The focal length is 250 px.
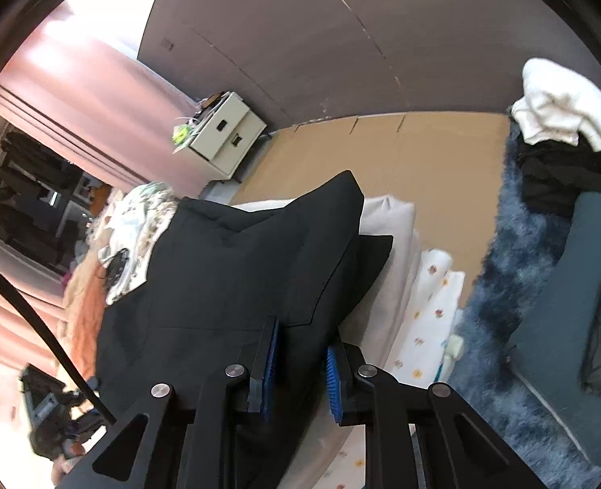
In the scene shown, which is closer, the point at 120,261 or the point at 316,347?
the point at 316,347

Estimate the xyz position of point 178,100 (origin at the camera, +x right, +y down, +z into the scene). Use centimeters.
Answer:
(-87.1, -105.0, 143.8)

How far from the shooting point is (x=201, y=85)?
4.319 ft

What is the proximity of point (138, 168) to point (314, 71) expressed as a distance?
1225mm

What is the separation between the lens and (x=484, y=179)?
0.57 m

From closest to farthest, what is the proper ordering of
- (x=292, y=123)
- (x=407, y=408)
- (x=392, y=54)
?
(x=407, y=408)
(x=392, y=54)
(x=292, y=123)

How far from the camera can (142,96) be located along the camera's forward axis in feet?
4.16

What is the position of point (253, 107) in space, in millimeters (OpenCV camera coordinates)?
(-292, -857, 1382)

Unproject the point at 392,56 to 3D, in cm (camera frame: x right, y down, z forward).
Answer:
(33.0, -69.6, 68.2)

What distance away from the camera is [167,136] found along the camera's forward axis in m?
1.43

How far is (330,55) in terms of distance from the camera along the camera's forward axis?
0.81m

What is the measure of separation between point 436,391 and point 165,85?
204.7cm

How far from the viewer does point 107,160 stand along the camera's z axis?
119.8cm

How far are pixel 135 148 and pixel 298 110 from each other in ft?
3.52

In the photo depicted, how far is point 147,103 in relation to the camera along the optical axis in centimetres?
130.6

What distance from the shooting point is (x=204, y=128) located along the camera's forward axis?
3.908ft

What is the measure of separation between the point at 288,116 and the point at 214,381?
149.6 centimetres

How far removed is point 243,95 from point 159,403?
1594mm

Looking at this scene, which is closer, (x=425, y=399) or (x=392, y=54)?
(x=425, y=399)

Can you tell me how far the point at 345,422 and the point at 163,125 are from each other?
6.143 ft

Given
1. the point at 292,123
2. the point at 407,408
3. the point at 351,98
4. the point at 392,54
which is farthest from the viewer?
the point at 292,123

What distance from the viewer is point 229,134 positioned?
130.4 cm

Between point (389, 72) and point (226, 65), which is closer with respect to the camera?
point (389, 72)
